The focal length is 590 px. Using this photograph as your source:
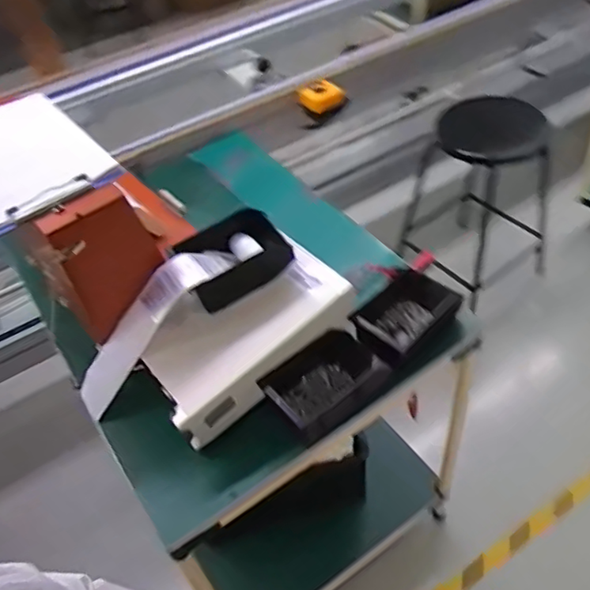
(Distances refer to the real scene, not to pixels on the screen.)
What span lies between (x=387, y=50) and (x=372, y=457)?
1048mm

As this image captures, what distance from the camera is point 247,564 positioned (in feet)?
4.484

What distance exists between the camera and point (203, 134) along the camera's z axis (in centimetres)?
137.5

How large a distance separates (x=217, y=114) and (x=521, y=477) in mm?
1783

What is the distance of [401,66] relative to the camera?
5.577 ft

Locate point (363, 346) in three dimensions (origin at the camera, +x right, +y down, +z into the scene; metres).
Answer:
(0.112, 0.085, 0.966)

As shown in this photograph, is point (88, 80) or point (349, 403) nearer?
point (349, 403)

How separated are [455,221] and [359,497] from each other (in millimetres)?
1097

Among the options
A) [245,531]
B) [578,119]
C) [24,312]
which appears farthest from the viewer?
[578,119]

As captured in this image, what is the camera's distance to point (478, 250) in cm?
183.1

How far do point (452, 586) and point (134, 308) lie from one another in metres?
1.038

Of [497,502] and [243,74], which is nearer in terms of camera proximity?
[243,74]

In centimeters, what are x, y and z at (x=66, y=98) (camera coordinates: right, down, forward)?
(-60.6, -52.2, 157.1)

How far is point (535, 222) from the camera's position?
1894mm

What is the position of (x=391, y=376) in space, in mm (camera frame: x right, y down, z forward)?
(146, 123, 898)

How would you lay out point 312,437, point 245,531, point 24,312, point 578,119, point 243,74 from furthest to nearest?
point 578,119 > point 243,74 > point 24,312 > point 245,531 > point 312,437

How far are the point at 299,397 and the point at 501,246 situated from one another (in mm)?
1159

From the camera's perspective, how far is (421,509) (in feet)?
4.555

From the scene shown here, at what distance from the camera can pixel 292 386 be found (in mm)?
898

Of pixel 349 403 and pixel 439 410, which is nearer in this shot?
pixel 349 403

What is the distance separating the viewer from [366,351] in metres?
0.969

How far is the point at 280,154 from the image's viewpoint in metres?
1.954

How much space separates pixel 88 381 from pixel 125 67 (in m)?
1.031
